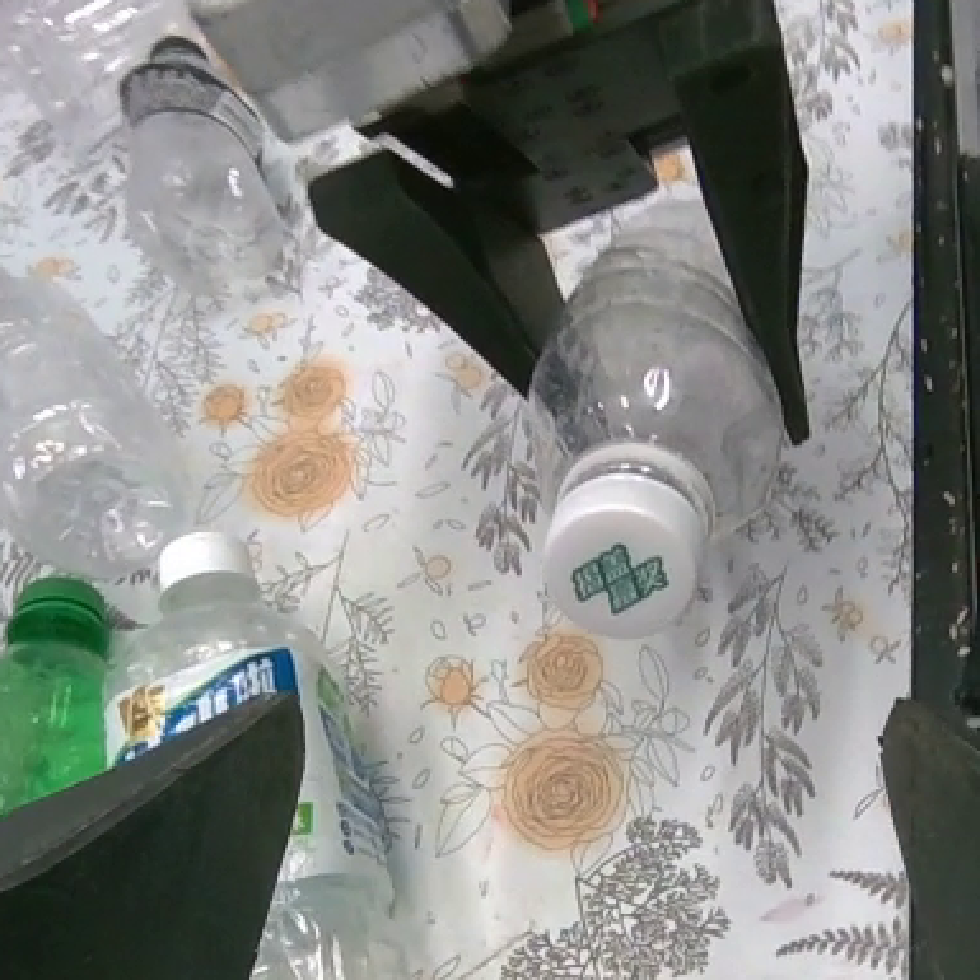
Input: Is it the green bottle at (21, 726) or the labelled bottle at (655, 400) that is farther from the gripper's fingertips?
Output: The green bottle.
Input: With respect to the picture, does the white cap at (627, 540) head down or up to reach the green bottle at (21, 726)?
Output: Down.
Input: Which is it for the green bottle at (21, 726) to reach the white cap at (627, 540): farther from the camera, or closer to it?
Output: Closer.
